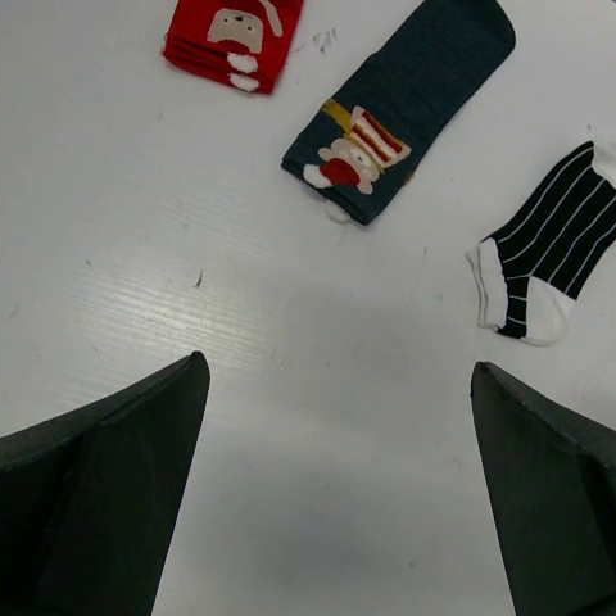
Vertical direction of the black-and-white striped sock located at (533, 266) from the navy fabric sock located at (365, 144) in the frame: down
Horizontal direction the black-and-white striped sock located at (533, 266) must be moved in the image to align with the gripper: left.
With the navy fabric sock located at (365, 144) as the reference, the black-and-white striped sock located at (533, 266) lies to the right in the picture.
